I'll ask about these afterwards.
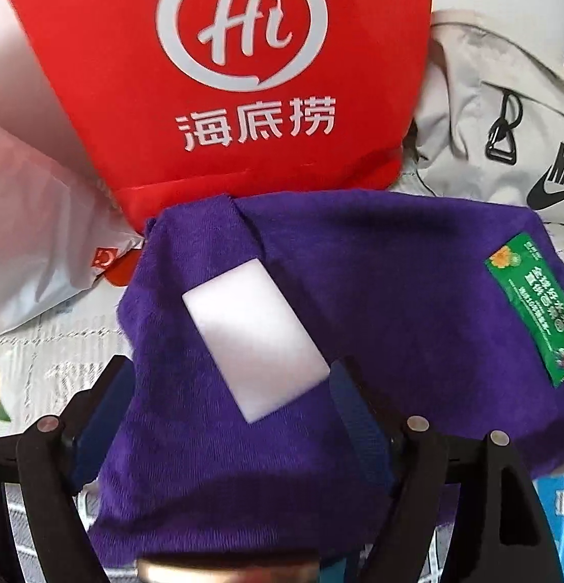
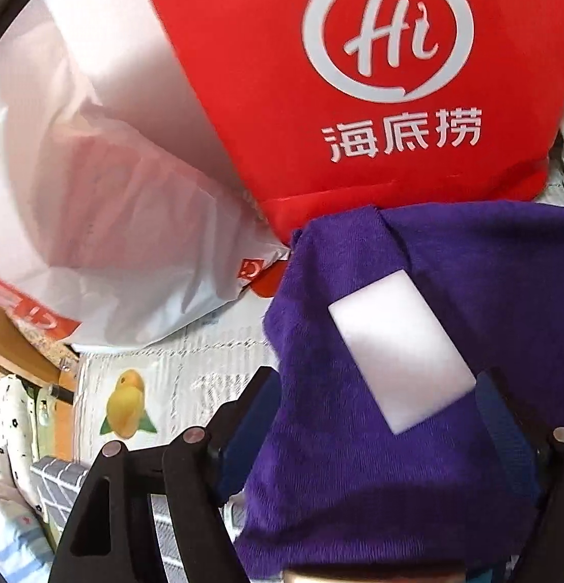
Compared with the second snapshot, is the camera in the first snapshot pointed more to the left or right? Right
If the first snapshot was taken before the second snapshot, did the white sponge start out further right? No
